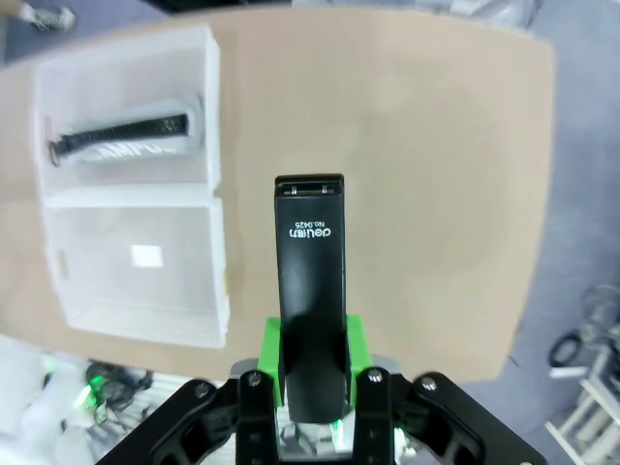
(1) Estimate the extra distance from the camera to the point at (569, 426) compared with the point at (556, 195). Measure in cm.
Solution: 33.8 cm
(2) Okay, the stapler at (310, 292) versus the table at (407, 174): which one's closer to the camera?
Solution: the stapler
(3) What depth does the camera see the point at (509, 111) at in cm?
Solution: 42.9 cm
(4) depth from camera for the point at (104, 91)
Measure in cm.
Solution: 43.2 cm
